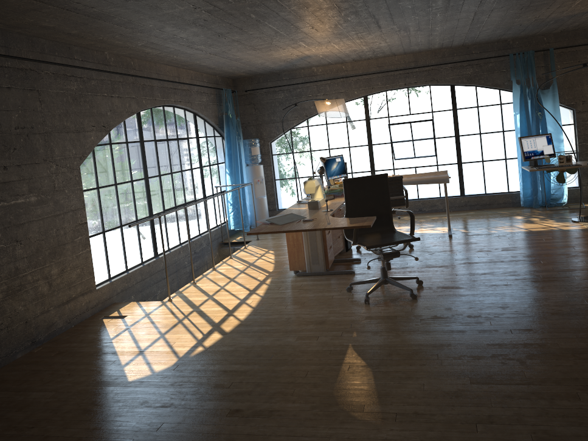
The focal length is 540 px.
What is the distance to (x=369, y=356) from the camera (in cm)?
351

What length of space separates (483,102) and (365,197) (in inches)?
637

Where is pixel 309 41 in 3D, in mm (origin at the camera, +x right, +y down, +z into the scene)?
(176, -2074, 6050)

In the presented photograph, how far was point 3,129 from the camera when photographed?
4.09 m

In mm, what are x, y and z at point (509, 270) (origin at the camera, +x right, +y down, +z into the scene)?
(1982, 453, 4993)

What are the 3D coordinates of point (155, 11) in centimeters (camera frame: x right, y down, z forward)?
(-107, -161, 402)

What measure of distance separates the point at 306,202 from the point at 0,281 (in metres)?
2.85

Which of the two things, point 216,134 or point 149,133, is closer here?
point 216,134

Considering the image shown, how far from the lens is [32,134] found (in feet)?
14.4

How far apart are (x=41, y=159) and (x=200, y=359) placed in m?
2.19

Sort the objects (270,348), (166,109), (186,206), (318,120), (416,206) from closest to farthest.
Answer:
(270,348) → (186,206) → (416,206) → (318,120) → (166,109)

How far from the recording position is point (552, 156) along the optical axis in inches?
261

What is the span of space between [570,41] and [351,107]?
16.3 meters

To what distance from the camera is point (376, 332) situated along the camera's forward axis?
12.8 ft

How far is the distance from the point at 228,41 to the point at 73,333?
3190 mm

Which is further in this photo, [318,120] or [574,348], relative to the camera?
[318,120]

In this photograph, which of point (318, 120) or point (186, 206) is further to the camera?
point (318, 120)

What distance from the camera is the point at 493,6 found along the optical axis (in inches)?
206

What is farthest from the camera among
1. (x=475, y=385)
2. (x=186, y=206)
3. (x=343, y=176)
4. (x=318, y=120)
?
(x=318, y=120)

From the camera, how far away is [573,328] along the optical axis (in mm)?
3566

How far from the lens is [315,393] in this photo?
10.2ft

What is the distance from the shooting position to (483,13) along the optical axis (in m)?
5.50

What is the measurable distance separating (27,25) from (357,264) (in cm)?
383
